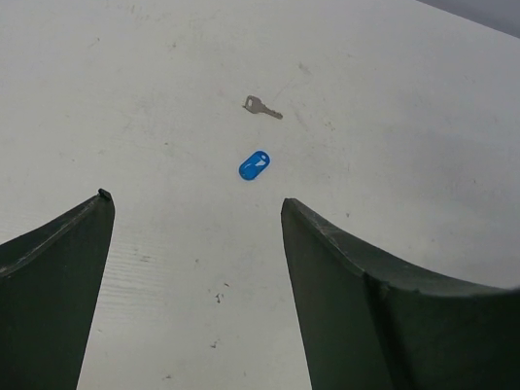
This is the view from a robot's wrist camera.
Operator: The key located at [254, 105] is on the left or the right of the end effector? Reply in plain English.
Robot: I'm going with right.
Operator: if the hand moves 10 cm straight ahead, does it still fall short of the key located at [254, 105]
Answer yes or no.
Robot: yes
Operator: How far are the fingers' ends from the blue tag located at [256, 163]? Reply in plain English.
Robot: That's about 31.3 cm.
